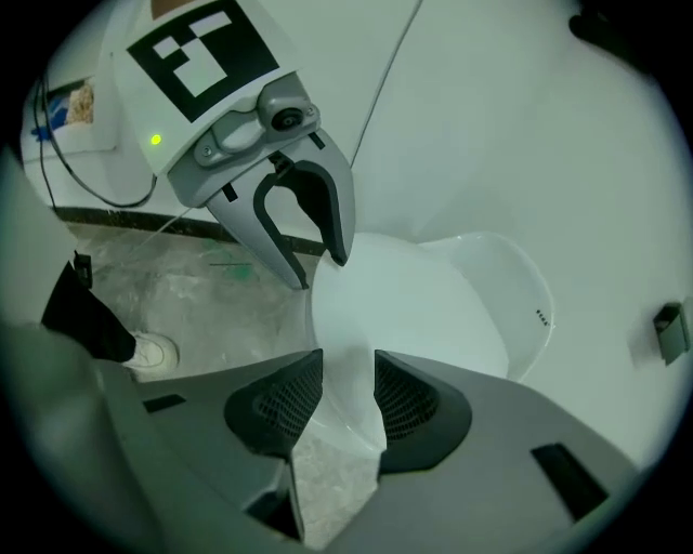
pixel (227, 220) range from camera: 3.4in
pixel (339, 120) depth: 15.8in
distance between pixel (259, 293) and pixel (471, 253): 27.9in
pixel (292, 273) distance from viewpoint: 4.9in
